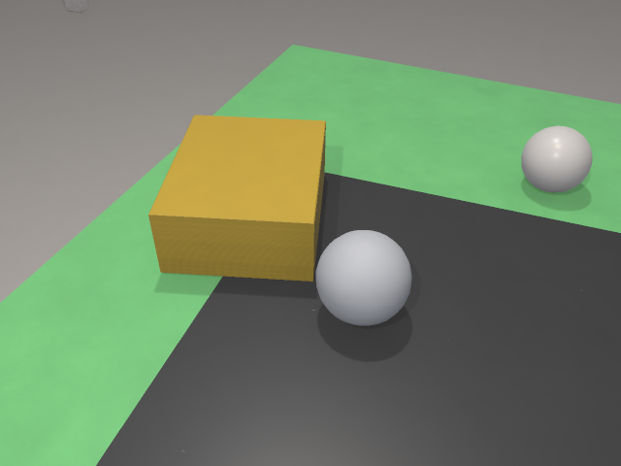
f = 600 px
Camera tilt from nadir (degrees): 50
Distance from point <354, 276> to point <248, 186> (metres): 0.13
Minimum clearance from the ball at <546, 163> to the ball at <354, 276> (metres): 0.19
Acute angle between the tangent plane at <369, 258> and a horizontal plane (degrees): 24
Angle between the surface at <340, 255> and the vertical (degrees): 54
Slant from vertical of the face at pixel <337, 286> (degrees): 25
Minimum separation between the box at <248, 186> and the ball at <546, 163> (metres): 0.19
